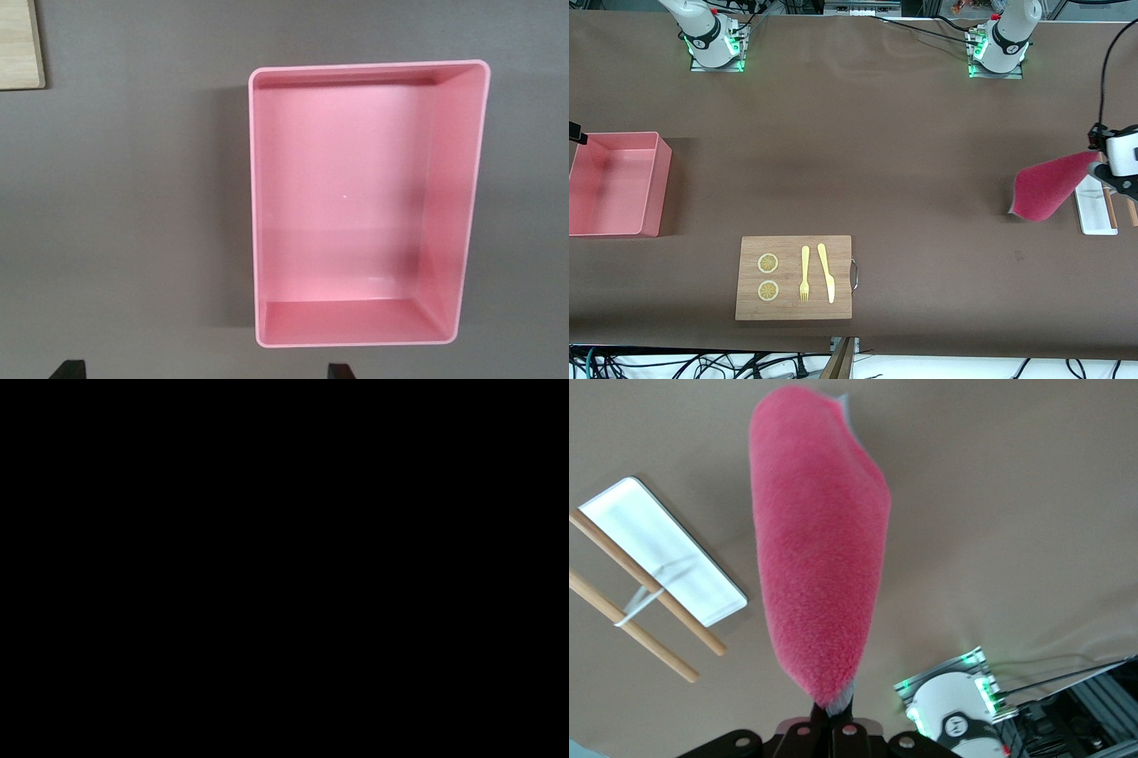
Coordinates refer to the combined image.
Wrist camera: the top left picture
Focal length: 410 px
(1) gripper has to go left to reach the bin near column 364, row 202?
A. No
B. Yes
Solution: A.
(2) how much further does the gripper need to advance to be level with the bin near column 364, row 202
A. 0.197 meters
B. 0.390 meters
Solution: B.
